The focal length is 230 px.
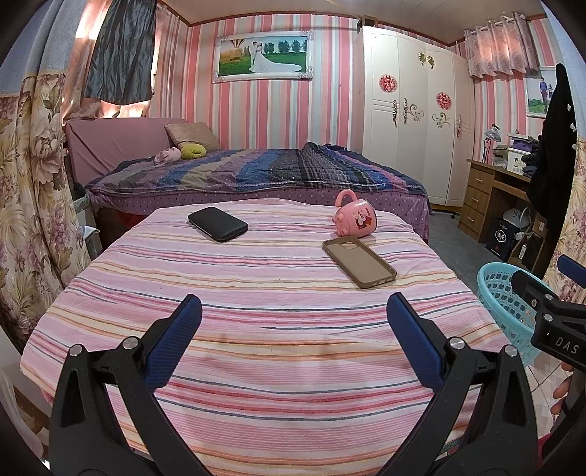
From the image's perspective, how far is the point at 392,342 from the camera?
22.2cm

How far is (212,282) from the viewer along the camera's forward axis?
1.065ft

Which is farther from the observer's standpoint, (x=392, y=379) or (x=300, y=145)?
(x=300, y=145)

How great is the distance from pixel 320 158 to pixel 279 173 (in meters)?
0.668

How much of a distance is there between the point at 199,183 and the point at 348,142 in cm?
232.3

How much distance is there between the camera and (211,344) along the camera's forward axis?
0.218 m

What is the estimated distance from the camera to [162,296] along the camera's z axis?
280 mm

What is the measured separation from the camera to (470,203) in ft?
5.724

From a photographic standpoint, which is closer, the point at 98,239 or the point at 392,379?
the point at 392,379

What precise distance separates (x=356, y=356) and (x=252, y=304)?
0.483ft

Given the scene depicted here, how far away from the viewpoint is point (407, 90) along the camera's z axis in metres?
1.921

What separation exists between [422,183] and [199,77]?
3.254 meters

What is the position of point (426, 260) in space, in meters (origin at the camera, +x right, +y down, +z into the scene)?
(0.250, 0.053, 0.370)

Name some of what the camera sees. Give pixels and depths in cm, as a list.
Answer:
- brown phone case (359, 262): 38.2 cm
- pink mug (355, 218): 44.3 cm
- pink striped cloth (256, 293): 30.7 cm
- black phone (218, 223): 48.9 cm
- bed (256, 171): 111.8 cm
- white wardrobe (410, 117): 204.6 cm

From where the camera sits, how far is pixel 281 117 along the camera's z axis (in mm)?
2688

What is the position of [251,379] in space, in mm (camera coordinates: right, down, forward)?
(-39, 141, 183)

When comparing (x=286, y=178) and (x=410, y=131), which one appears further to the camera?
(x=410, y=131)

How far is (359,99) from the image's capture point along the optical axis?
2.315 m
